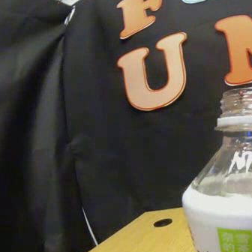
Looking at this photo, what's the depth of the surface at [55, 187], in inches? About 35.4 inches.
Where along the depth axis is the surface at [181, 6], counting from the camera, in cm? About 86.0 centimeters.
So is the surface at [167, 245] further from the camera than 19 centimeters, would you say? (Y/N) Y.
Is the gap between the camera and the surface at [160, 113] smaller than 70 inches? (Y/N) Y.
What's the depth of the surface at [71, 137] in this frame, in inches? About 41.1 inches.
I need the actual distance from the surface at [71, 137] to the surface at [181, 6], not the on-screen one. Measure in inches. About 28.3 inches.
